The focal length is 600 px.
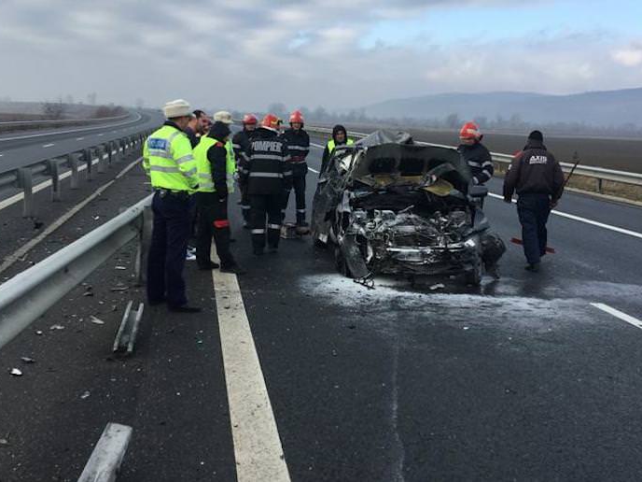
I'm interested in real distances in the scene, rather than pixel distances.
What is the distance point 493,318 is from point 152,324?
3016mm

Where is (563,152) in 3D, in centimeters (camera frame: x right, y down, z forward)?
(2040, -743, 5044)

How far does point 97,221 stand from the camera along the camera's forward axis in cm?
964

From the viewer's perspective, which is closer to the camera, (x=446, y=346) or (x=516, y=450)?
(x=516, y=450)

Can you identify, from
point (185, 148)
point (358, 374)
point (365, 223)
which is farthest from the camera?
point (365, 223)

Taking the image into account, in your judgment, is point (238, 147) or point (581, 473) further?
point (238, 147)

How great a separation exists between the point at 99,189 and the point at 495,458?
497 inches

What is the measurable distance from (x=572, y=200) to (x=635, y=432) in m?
12.1

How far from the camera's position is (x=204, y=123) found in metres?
9.41

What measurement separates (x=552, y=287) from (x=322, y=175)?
396 cm

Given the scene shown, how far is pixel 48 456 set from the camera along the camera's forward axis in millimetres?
2963

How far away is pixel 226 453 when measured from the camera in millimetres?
3034

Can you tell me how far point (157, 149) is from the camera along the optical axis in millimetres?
5345

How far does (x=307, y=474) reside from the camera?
2875mm

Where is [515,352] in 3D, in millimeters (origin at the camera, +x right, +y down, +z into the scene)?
(1492, 855, 4592)

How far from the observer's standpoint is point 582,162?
37.3 meters

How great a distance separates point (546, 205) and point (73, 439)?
20.9ft

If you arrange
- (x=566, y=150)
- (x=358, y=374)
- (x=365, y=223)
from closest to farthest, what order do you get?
(x=358, y=374) < (x=365, y=223) < (x=566, y=150)

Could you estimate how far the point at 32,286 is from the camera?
120 inches

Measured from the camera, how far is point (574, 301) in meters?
6.07

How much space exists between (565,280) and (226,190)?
4.03 meters

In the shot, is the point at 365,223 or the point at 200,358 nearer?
the point at 200,358

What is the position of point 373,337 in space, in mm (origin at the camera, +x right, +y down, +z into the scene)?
(428, 784, 4856)
